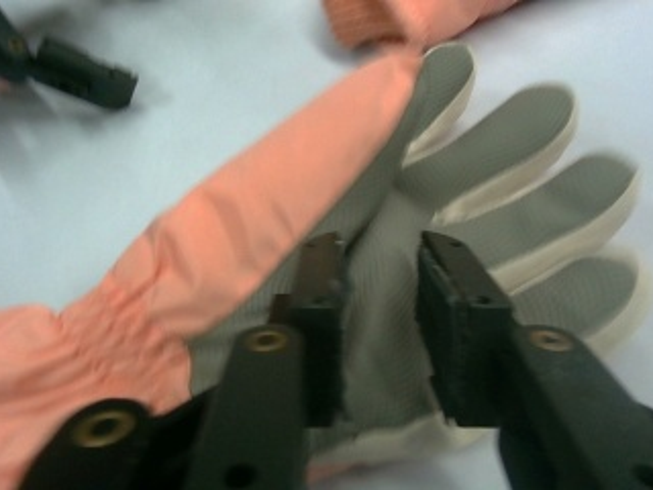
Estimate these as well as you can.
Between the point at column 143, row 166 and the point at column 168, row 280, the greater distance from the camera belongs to the point at column 143, row 166.
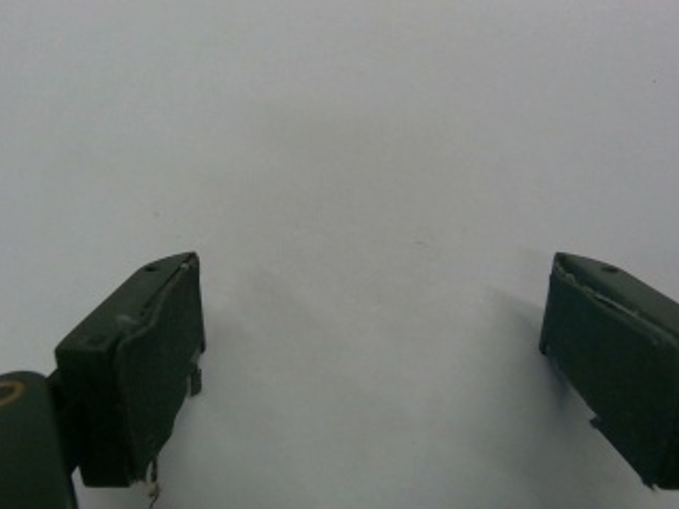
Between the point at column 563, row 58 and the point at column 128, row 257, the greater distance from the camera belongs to the point at column 563, row 58.
